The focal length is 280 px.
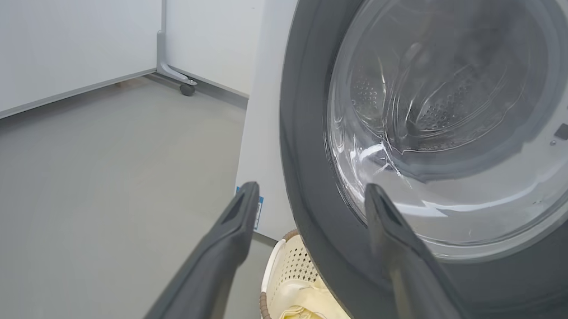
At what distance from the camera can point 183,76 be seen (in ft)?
4.063

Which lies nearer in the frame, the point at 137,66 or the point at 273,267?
the point at 273,267

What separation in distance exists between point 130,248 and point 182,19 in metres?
0.926

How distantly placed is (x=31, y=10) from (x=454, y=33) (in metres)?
1.002

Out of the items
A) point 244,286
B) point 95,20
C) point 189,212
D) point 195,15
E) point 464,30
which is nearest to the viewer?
point 464,30

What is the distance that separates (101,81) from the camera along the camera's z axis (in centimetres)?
101.3

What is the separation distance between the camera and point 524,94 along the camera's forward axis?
14.38 inches

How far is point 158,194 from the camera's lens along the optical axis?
73.3 cm

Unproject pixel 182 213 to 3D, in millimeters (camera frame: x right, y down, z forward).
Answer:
(-246, 130, 697)

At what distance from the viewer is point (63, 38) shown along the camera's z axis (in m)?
0.838

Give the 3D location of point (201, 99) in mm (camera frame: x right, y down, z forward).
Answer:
(-359, -262, 1236)

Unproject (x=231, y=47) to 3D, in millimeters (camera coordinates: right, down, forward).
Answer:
(-209, -449, 1115)

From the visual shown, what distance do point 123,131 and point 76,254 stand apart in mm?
475

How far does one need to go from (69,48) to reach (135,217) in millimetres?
604

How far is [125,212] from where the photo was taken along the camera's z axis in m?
0.666

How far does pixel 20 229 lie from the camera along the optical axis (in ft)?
1.899

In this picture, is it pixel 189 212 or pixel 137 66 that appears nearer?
pixel 189 212

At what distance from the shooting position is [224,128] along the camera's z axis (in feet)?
3.519

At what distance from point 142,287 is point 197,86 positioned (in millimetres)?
948

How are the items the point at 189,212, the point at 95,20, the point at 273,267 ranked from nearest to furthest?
the point at 273,267 < the point at 189,212 < the point at 95,20

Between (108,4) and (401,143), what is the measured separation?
3.337ft

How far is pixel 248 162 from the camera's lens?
0.560m

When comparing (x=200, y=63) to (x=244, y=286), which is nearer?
(x=244, y=286)
